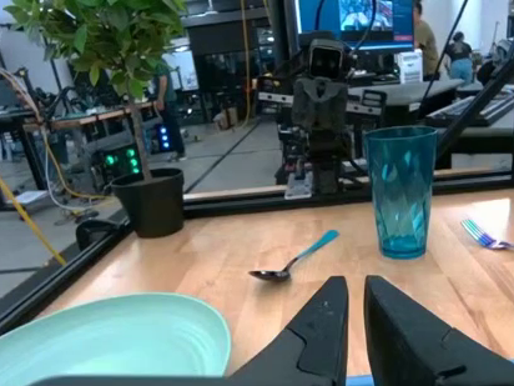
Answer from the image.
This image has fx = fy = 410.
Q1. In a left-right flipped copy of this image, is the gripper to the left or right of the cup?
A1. right

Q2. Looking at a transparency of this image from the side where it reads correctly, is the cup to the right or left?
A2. right

